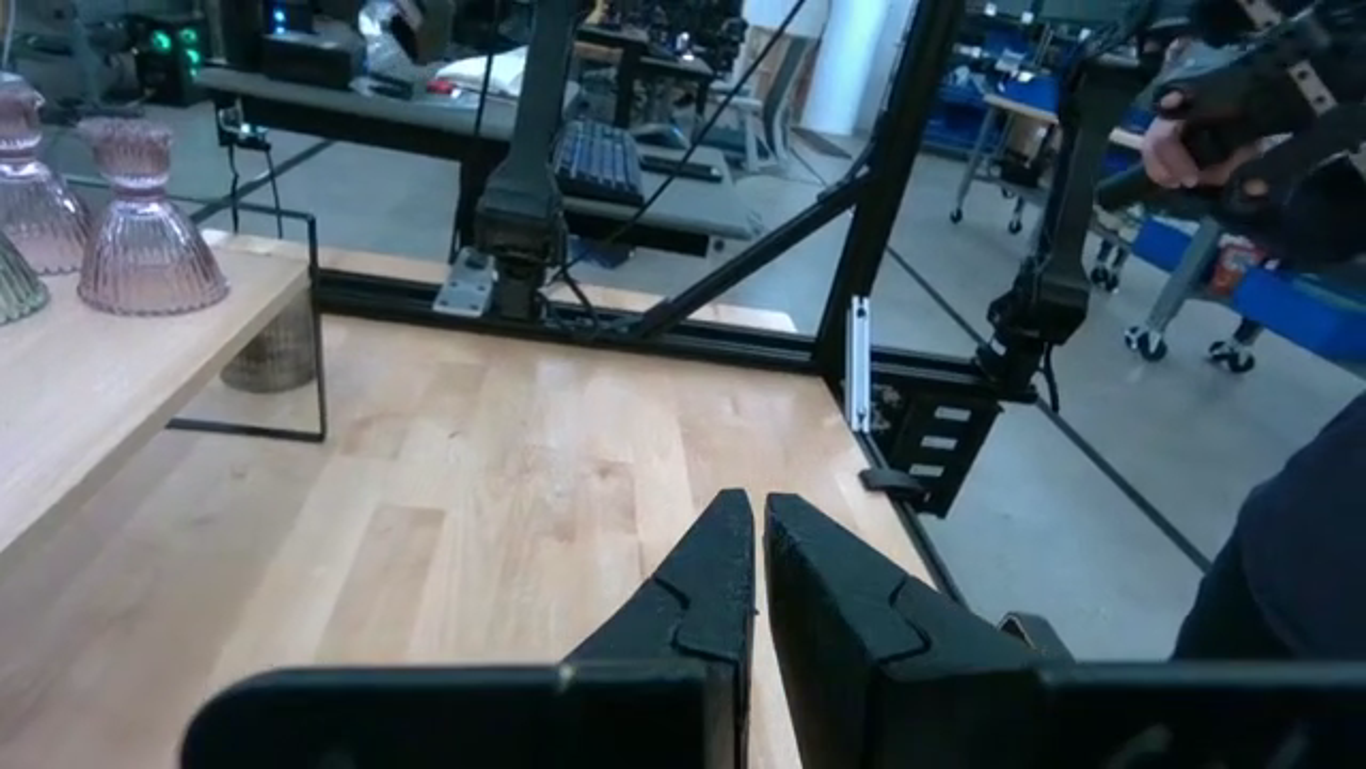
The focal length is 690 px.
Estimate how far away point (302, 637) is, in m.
0.387
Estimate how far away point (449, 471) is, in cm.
53.7
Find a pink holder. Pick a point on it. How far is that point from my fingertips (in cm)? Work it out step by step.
Where the fingertips would meet: pixel (752, 512), depth ≈ 11.0 cm
Pink holder: pixel (150, 270), depth ≈ 36.9 cm
Forward = object depth - fingertip depth = 36.9 - 11.0 = 25.9 cm
Right of the fingertips ≈ -30.0 cm
Down from the fingertips ≈ -8.5 cm
Straight-line distance = sqrt(forward^2 + right^2 + down^2) = sqrt(25.9^2 + (-30.0)^2 + (-8.5)^2) = 40.5 cm
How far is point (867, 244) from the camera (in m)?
0.744
